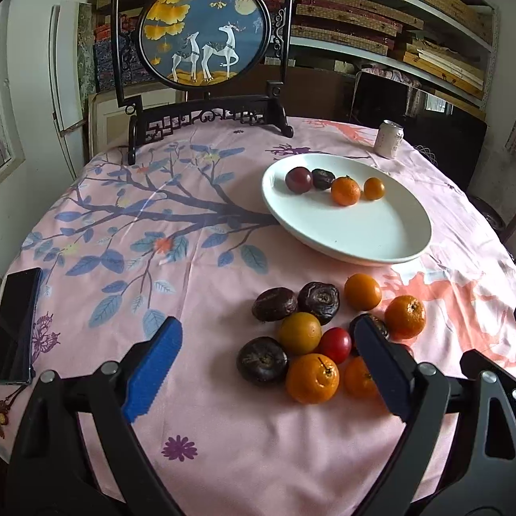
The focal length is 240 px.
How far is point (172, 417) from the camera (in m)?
0.148
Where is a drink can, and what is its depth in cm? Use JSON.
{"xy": [389, 137], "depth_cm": 49.0}
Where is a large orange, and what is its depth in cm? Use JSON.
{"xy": [312, 378], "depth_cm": 15.2}
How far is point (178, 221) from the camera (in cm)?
30.7
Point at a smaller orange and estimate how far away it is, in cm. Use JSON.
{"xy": [345, 190], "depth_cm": 32.6}
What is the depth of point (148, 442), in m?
0.128
